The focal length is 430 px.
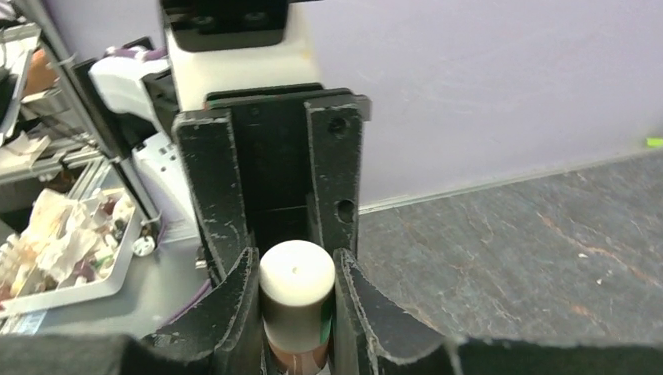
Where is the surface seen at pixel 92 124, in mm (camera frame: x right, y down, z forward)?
(-292, -77, 512)

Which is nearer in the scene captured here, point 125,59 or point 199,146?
point 199,146

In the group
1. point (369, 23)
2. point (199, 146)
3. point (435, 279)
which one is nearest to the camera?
point (199, 146)

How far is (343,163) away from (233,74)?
0.187 feet

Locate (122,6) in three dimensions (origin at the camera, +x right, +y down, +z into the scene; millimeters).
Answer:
(-300, -260, 611)

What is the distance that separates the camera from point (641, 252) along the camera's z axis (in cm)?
59.7

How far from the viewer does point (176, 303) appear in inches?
26.40

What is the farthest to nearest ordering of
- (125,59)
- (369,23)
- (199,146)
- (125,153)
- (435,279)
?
1. (369,23)
2. (435,279)
3. (125,153)
4. (125,59)
5. (199,146)

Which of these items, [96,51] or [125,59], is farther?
[96,51]

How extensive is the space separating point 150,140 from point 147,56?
0.137 meters

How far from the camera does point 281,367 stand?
0.154m

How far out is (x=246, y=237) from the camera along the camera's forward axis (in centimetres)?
16.2

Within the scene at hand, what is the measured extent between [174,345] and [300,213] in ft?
0.423

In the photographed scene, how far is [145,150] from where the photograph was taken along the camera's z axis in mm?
499

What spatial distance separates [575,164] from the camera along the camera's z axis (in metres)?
0.767

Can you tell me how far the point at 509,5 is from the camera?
66.6 cm

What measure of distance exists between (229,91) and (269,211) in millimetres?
54

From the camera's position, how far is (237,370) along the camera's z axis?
0.073m

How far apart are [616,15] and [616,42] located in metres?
0.045

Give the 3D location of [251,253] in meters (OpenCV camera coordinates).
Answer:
(-0.025, 0.021, 0.133)

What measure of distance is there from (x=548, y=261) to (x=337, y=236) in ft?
1.772

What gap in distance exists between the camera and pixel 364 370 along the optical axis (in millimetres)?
68

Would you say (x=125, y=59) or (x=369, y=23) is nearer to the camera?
(x=125, y=59)
